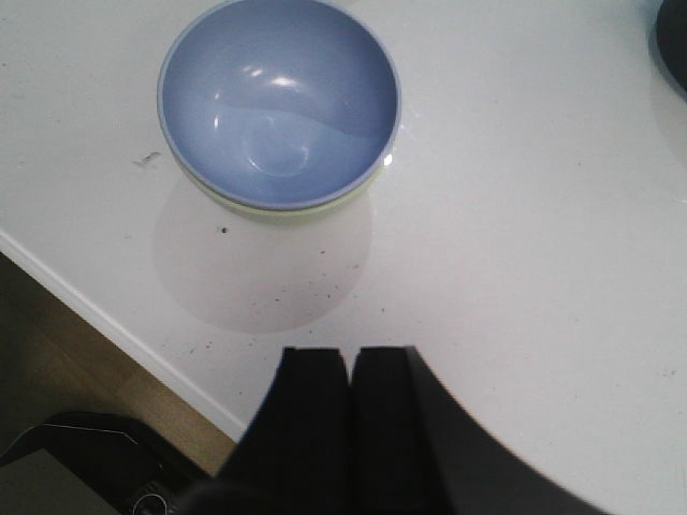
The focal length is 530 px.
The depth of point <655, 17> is 44.0 centimeters.
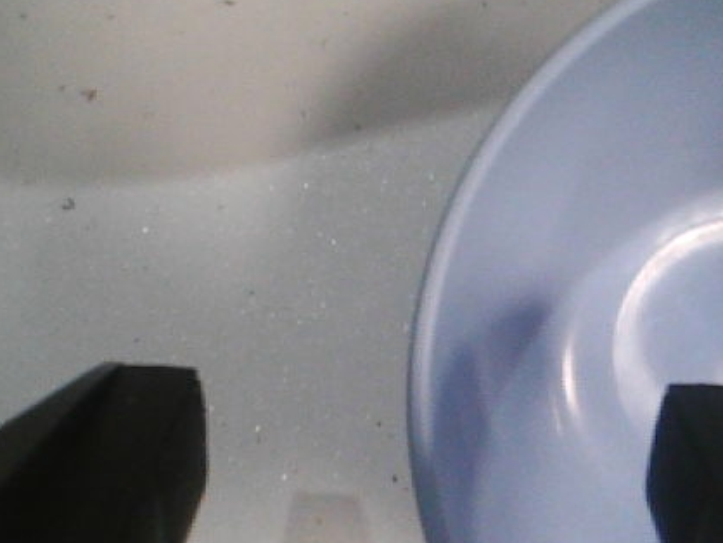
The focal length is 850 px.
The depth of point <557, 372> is 17.0 centimeters.
